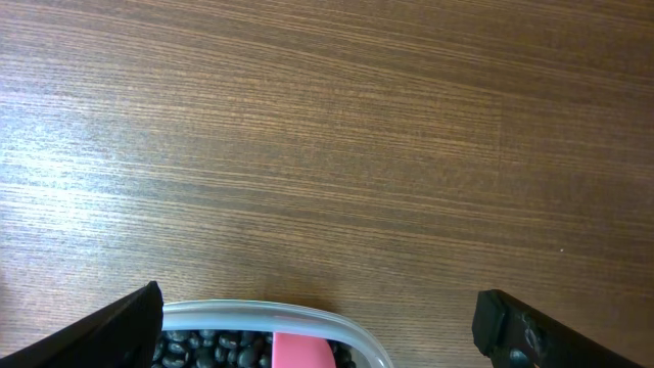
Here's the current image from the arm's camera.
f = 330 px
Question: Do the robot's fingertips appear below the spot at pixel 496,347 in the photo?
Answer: No.

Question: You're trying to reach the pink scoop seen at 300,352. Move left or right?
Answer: Easy: left.

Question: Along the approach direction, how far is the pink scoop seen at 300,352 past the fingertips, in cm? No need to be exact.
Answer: Estimated 5 cm.

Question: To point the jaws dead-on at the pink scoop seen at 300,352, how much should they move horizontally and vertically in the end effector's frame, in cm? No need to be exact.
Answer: Move 1 cm to the left and 8 cm down.

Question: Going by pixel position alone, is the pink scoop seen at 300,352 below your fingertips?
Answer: Yes.

